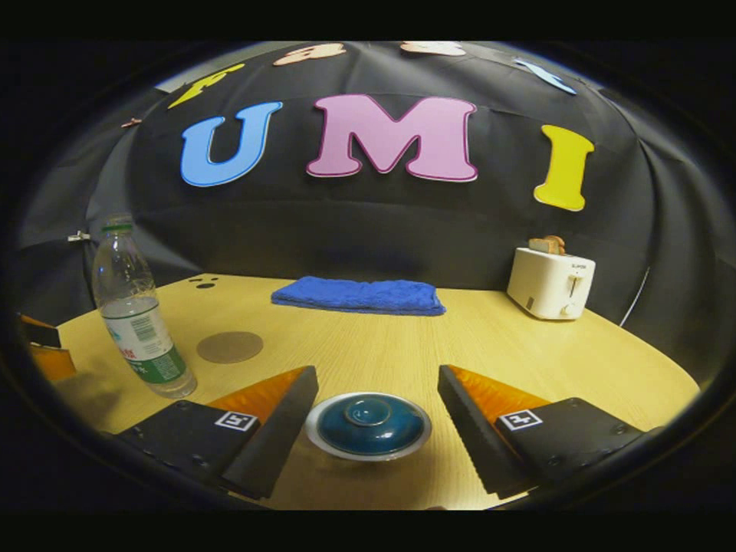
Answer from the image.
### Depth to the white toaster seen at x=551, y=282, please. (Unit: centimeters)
Roughly 39.7 centimeters.

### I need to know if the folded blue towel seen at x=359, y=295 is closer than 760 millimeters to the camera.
Yep.

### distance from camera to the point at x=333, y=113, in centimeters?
Roughly 49.0 centimeters.

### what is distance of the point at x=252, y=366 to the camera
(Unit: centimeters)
Roughly 27.6 centimeters.

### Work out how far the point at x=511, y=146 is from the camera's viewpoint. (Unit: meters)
Roughly 0.457 meters.

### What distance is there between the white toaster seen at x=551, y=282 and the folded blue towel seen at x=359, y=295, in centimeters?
Roughly 41.6 centimeters.

